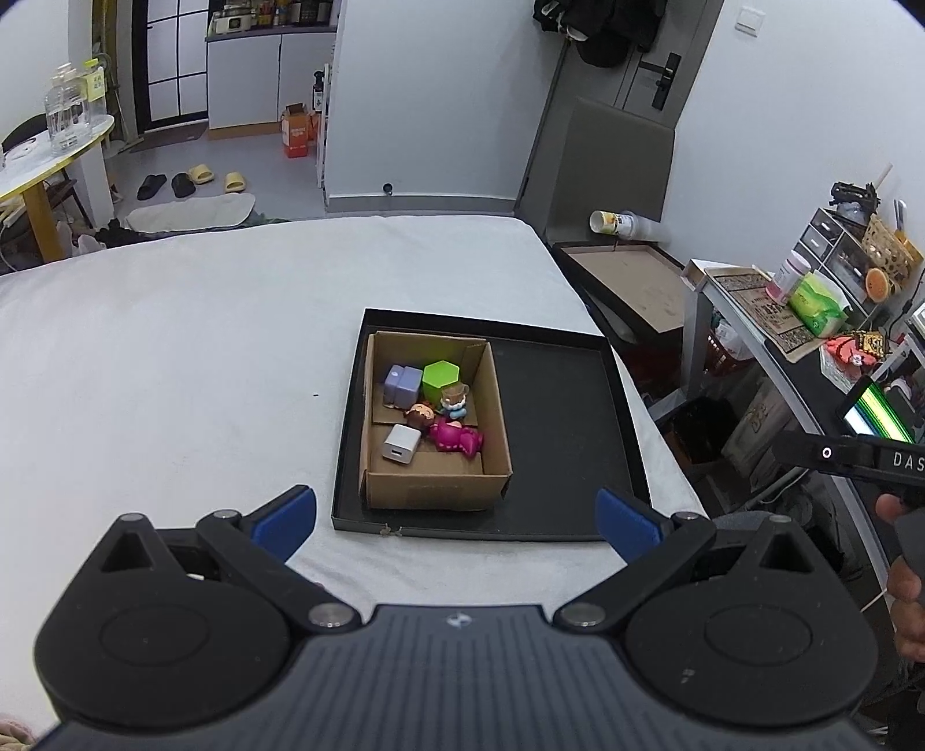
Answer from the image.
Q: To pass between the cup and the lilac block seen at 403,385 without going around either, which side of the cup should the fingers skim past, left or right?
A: left
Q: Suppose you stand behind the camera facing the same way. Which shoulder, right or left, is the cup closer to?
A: right
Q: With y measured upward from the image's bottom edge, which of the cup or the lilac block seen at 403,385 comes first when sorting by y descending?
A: the cup
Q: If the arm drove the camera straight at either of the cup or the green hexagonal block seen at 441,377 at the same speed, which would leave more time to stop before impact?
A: the cup
